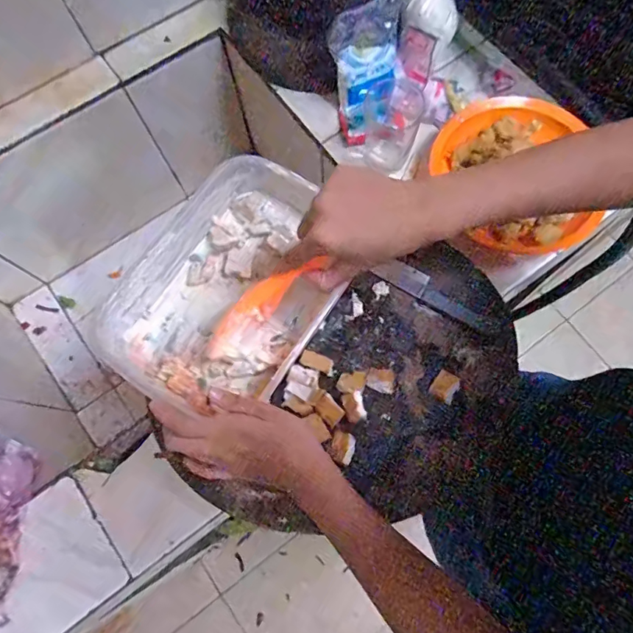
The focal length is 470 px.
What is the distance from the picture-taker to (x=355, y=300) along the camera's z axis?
0.493m

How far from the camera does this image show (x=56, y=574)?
477mm

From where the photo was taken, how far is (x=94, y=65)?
64.9 cm

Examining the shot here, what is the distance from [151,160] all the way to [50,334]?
13.87 inches

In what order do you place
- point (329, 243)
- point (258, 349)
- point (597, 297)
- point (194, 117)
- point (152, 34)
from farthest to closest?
point (597, 297) → point (194, 117) → point (152, 34) → point (258, 349) → point (329, 243)

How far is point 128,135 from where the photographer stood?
29.15 inches

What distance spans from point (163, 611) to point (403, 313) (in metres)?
0.471

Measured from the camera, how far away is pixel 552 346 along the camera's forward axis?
1.343 meters

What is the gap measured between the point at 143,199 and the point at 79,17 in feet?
0.971

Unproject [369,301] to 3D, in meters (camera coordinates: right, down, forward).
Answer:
(0.057, -0.016, 0.492)

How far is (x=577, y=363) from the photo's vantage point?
1.318 metres

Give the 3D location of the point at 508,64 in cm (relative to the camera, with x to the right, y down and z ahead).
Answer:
(26.5, -34.6, 63.2)

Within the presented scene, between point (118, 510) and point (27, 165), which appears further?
point (27, 165)

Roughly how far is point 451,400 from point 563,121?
398mm

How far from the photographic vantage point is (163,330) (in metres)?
0.485

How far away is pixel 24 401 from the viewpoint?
0.707 metres

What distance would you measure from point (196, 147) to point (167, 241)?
0.419 m

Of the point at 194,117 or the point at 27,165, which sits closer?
the point at 27,165

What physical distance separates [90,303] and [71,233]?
12.7cm

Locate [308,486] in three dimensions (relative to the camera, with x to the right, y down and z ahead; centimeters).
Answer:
(-0.6, 13.5, 36.9)

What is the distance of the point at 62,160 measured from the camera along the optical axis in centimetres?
71.7

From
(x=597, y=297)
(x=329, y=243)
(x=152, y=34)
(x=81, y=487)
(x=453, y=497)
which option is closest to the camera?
(x=329, y=243)

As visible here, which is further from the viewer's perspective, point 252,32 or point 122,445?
point 252,32
